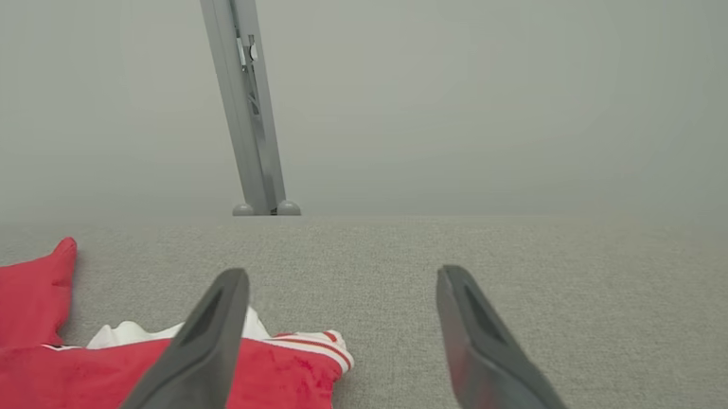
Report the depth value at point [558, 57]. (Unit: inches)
24.0 inches.
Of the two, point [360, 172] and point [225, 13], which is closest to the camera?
Point [225, 13].
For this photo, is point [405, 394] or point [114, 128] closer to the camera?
Point [405, 394].
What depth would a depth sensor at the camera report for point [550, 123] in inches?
25.8 inches.
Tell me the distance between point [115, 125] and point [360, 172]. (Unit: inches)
15.5 inches.
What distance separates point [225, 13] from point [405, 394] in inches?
22.0 inches.
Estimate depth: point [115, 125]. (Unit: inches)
28.3 inches.
